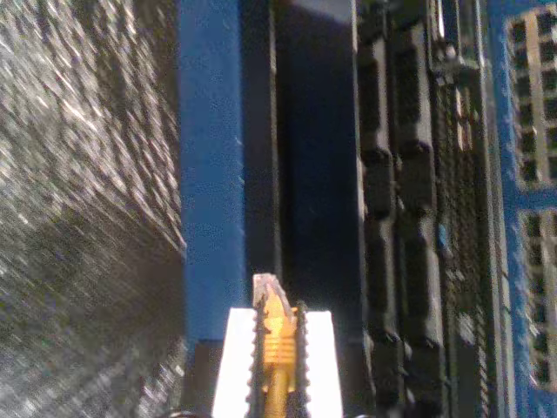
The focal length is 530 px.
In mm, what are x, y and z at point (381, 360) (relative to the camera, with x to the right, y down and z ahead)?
(58, 92, 318)

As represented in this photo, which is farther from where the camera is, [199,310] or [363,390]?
[199,310]

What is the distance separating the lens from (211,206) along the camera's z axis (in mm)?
418

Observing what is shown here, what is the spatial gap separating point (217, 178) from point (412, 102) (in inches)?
7.04

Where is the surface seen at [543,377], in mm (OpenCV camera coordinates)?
(126, 83, 260)

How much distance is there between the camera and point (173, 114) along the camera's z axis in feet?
1.196

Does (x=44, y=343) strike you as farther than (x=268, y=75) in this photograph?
No

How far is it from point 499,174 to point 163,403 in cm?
25.1

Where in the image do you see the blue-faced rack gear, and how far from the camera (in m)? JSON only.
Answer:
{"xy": [209, 174], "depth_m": 0.420}

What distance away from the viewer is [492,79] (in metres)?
0.278

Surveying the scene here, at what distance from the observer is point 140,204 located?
346mm

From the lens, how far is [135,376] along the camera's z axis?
0.337 metres

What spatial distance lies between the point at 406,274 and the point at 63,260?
7.88 inches

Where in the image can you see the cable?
(276, 344)

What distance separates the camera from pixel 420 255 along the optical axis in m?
0.298

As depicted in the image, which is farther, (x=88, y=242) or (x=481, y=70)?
(x=88, y=242)

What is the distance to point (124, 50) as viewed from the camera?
33.9 cm

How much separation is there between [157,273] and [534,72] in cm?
25.1

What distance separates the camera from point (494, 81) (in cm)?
27.8
